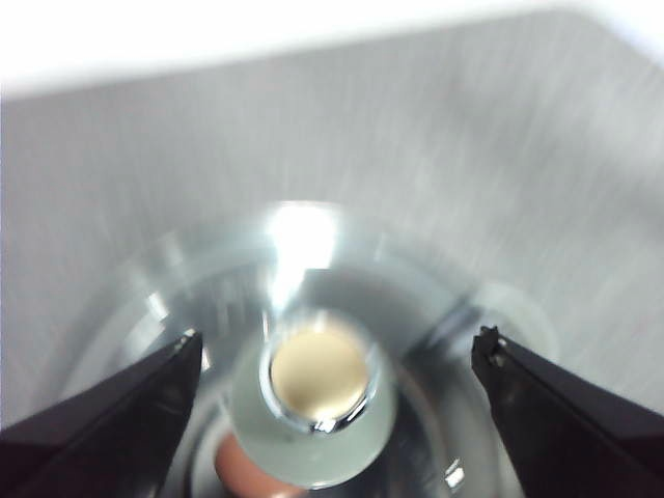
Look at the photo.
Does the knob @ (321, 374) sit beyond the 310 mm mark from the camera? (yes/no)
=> No
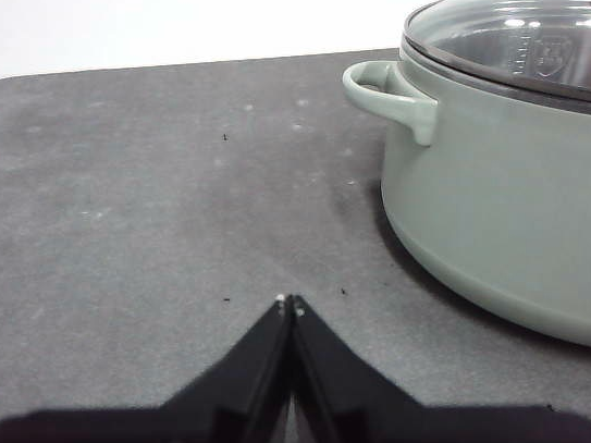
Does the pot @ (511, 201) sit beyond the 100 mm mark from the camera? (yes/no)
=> Yes
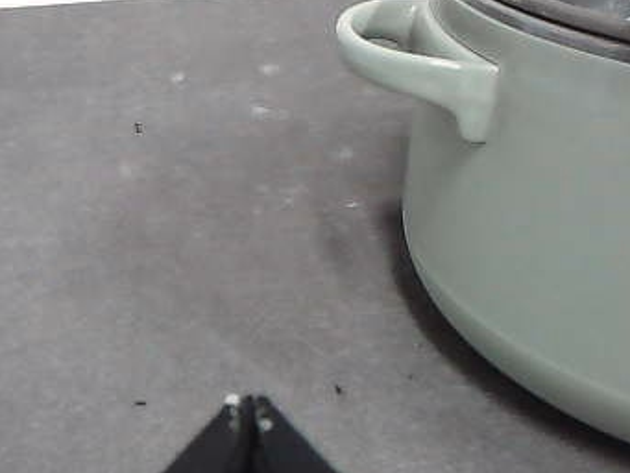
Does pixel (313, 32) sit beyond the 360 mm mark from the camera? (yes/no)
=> Yes
